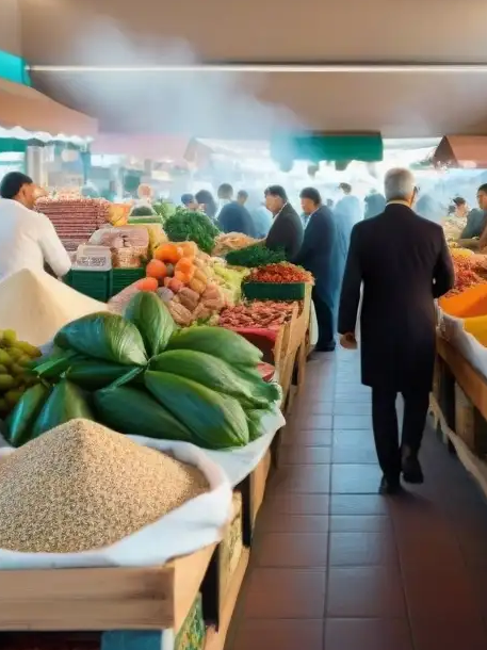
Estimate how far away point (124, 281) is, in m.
4.566
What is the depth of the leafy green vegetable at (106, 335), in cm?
211.5
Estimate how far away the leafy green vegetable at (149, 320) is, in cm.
236.1
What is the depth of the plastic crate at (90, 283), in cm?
453.9
